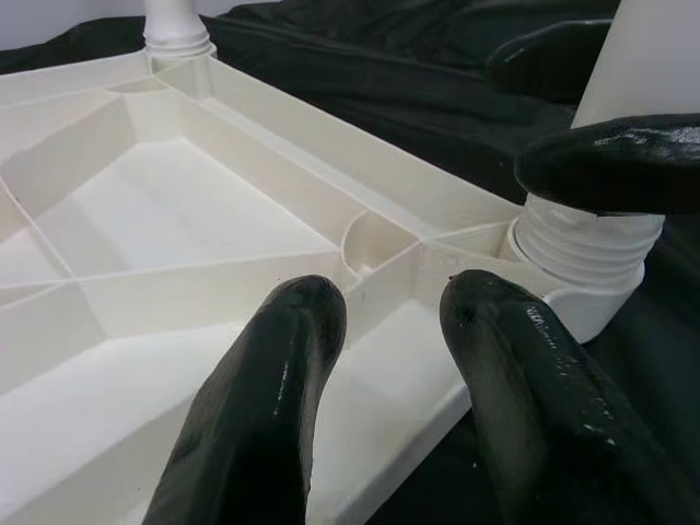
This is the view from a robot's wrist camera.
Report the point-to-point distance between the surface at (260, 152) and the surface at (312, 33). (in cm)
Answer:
28.5 cm
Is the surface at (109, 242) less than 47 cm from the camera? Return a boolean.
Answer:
true
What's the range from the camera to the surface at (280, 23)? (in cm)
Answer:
50.5 cm
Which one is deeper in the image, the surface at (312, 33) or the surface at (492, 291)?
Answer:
the surface at (312, 33)
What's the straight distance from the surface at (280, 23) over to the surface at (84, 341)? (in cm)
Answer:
44.5 cm
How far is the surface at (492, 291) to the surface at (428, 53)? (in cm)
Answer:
42.1 cm
